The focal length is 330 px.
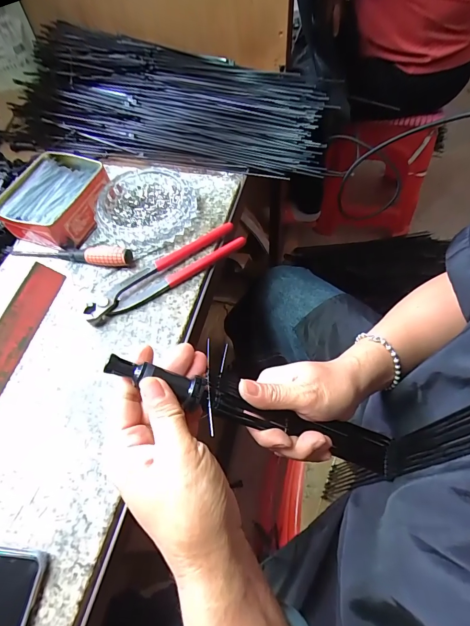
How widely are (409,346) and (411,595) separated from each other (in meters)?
0.19

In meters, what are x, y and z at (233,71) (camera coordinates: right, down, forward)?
(-0.002, -0.427, 0.576)

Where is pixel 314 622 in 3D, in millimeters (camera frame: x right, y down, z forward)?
(80, 310, 343)

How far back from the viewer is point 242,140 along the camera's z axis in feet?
1.65

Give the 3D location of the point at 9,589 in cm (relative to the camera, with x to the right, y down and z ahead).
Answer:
(-16.3, 20.0, 25.0)

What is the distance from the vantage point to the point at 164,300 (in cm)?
37.6

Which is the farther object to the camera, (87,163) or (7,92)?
(7,92)

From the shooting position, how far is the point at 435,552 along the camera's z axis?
193 mm

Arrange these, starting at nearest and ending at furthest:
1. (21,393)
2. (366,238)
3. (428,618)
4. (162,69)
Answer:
(428,618)
(21,393)
(162,69)
(366,238)

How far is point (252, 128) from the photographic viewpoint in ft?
1.69

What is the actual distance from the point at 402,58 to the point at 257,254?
0.71 meters

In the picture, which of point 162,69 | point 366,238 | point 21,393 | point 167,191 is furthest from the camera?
point 366,238

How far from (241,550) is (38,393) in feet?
0.82

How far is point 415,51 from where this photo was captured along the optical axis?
894mm

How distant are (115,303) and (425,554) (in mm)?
332

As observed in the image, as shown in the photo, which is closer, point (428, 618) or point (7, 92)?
point (428, 618)

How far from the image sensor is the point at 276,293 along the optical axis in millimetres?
533

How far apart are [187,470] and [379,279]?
1.21 metres

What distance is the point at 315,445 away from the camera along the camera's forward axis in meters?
0.26

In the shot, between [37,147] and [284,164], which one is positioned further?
[37,147]

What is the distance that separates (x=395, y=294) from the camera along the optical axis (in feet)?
3.92

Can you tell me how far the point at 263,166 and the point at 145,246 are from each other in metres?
0.21

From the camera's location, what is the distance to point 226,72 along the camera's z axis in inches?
22.92
